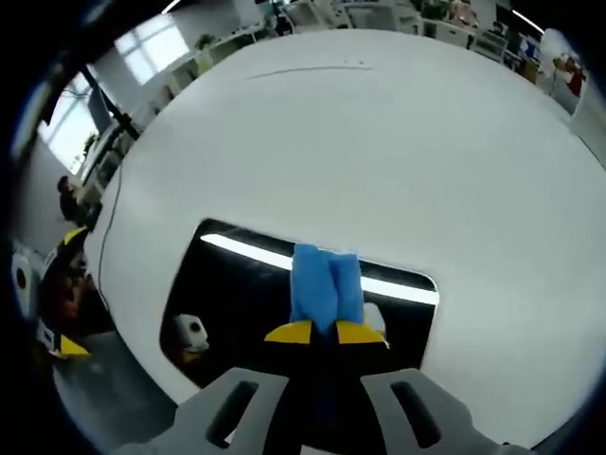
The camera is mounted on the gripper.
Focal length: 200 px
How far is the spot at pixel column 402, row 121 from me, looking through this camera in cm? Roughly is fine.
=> 20 cm
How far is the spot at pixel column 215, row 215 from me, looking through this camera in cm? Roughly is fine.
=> 19 cm
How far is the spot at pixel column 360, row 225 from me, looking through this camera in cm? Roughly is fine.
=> 16 cm
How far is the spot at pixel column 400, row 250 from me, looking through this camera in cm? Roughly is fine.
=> 14 cm
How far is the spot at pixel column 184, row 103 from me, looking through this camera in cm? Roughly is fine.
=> 42 cm
